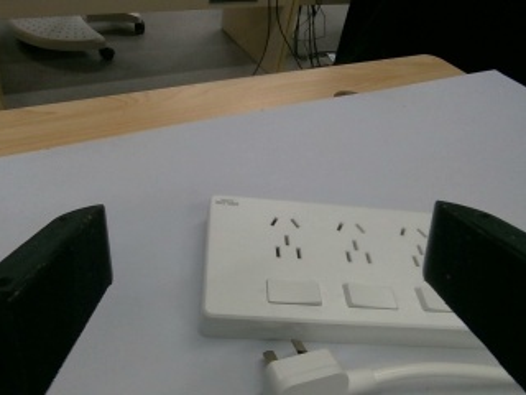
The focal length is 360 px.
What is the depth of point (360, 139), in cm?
35.0
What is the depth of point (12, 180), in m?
0.256
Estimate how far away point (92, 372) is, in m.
0.176
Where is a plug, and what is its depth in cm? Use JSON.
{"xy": [308, 374], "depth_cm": 15.4}
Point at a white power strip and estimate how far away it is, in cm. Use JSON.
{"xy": [313, 277], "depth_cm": 20.2}
